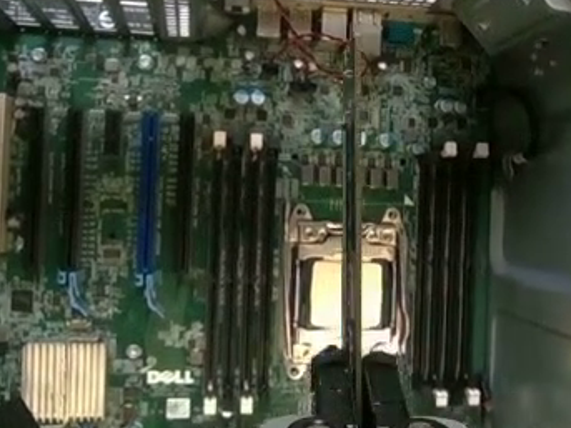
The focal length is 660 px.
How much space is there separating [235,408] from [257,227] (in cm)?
10.5

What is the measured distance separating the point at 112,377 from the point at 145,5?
205 millimetres

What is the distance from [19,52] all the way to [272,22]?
0.143m

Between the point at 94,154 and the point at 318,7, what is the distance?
151 mm

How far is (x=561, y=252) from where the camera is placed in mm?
325

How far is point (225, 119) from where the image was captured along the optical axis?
1.257ft

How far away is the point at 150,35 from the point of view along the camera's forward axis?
371 millimetres

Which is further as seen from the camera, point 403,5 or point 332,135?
point 332,135

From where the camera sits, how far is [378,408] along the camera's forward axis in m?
0.125

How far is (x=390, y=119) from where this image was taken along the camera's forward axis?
39.8cm

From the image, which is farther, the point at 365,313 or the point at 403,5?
the point at 365,313

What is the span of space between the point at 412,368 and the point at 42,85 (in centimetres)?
27.2

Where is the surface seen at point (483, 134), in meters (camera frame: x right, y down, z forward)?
(0.125, -0.050, 0.407)

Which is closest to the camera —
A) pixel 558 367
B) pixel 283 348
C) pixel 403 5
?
pixel 558 367

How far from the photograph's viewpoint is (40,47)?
1.206 feet

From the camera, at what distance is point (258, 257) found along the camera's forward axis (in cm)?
38.5

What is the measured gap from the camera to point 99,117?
37.3 centimetres

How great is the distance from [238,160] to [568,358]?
0.204 meters

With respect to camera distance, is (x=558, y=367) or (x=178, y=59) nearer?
(x=558, y=367)

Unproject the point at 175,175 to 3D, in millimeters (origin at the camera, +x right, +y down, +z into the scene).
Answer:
(-63, -22, 379)

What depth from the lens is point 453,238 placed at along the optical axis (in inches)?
15.83

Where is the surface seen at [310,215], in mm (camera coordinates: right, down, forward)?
(15, 1, 390)

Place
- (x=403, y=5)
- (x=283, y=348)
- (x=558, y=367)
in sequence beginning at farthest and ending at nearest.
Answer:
(x=283, y=348) > (x=403, y=5) > (x=558, y=367)
